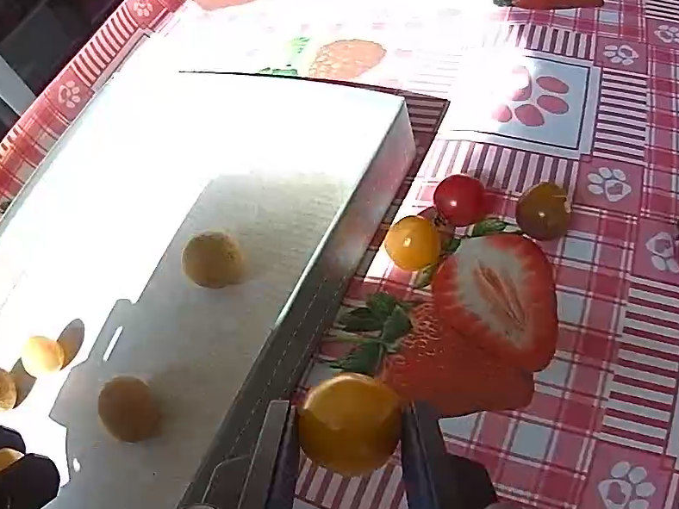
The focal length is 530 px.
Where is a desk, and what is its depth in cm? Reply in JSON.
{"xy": [661, 300], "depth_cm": 17.5}
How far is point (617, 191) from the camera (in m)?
0.202
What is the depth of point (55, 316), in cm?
25.8
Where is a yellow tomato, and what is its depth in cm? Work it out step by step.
Position in the image: (348, 423)
Opposite edges: (330, 470), (369, 377)
Size in pixels = sqrt((369 - 330)^2 + (470 - 377)^2) = 101 px
Physical size ≈ 2.4 cm
Depth = focal length * physical size / size in pixels = 530 * 2.4 / 101 = 12.6 cm
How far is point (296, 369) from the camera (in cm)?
19.7
